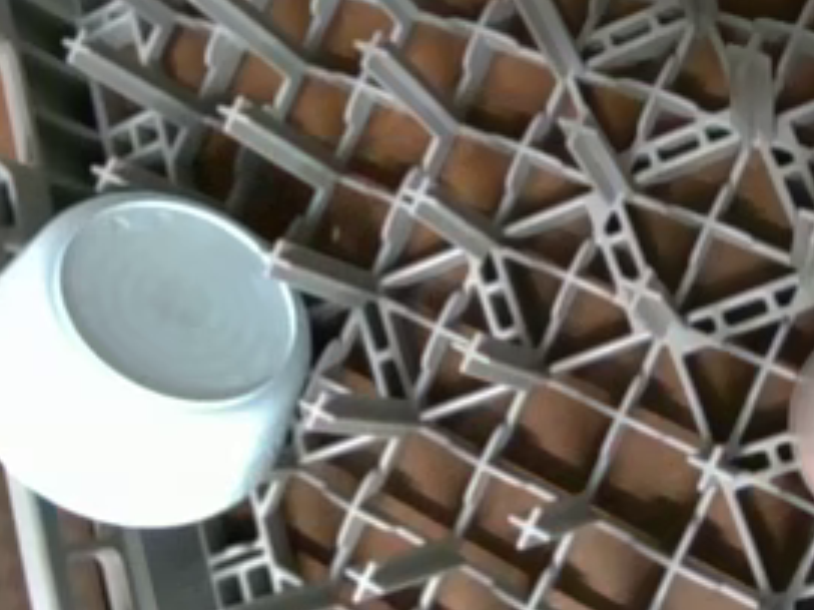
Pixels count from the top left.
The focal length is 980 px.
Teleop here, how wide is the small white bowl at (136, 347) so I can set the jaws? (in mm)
104 mm

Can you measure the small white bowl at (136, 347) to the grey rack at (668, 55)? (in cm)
22.2 cm

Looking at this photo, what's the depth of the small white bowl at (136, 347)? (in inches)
11.8 in

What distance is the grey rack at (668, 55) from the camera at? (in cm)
37.3 cm

